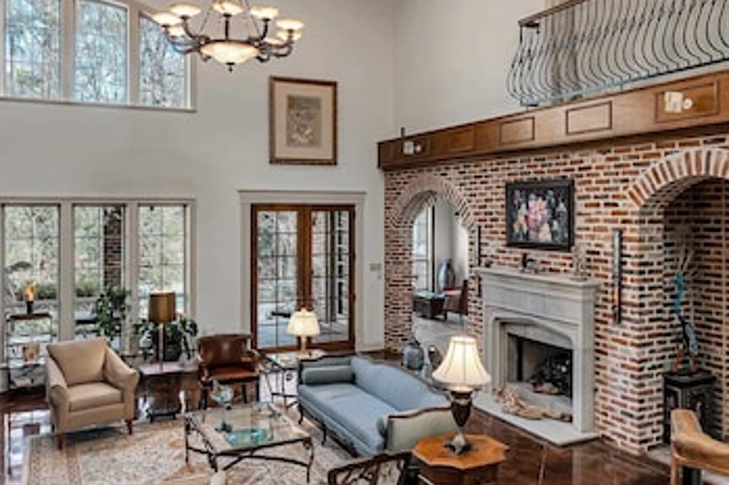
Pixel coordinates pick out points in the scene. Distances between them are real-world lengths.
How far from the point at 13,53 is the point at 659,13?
24.2ft

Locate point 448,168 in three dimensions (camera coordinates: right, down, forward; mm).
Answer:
(1110, -994, 8696)

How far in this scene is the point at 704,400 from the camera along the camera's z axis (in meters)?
6.08

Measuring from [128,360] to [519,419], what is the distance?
196 inches

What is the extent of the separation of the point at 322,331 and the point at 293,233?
1.56m

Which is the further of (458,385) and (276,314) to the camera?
(276,314)

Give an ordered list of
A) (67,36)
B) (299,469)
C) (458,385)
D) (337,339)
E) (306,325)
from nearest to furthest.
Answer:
(458,385), (299,469), (306,325), (67,36), (337,339)

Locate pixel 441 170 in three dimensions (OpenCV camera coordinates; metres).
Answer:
(1.04, -0.98, 8.82)

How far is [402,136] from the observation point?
9879 millimetres

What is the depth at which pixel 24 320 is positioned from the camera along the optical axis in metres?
8.12

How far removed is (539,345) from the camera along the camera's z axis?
7699 mm

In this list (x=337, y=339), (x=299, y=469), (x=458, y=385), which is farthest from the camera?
(x=337, y=339)

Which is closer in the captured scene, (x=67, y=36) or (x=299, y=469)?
(x=299, y=469)

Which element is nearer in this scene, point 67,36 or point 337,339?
point 67,36

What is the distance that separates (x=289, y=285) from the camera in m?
9.76

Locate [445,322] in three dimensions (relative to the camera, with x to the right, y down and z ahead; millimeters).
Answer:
(1394, 1355, 11305)

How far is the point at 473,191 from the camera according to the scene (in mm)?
8154

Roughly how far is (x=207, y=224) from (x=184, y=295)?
3.32 feet

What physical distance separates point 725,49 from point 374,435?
14.1 ft

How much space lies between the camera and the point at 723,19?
543cm

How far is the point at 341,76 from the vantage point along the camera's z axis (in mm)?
9918

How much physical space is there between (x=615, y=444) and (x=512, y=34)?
15.2 feet

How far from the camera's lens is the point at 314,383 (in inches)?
265
